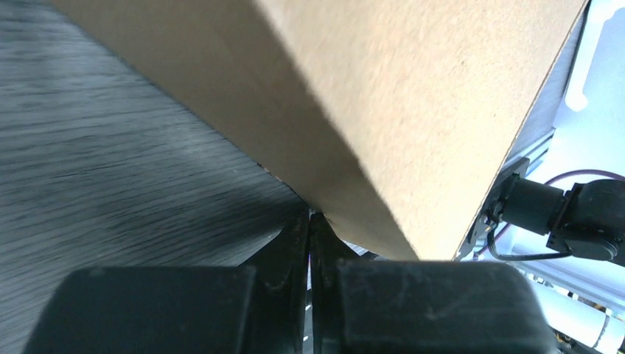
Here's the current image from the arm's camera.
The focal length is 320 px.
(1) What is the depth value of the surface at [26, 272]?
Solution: Approx. 0.080 m
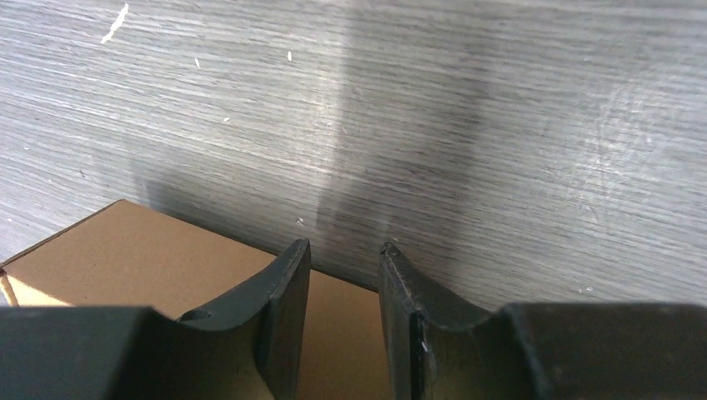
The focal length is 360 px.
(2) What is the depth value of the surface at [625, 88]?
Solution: Approx. 0.099 m
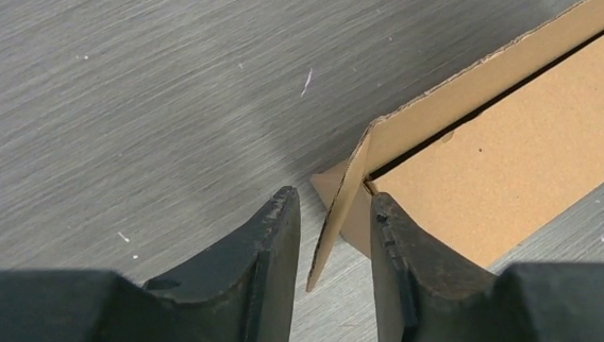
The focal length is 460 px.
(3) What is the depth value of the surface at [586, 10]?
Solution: Approx. 0.175 m
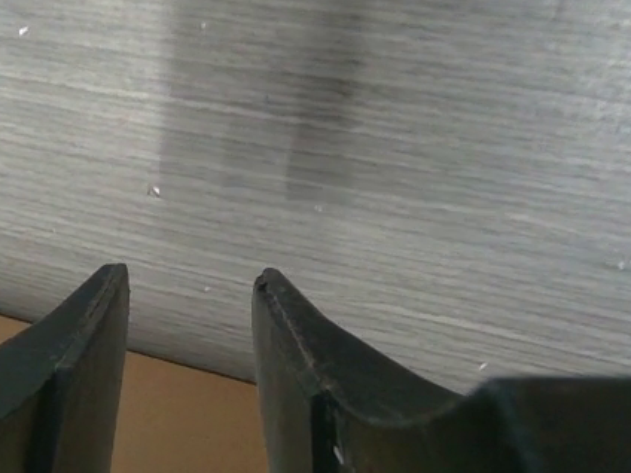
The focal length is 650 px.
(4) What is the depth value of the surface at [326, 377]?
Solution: Approx. 0.084 m
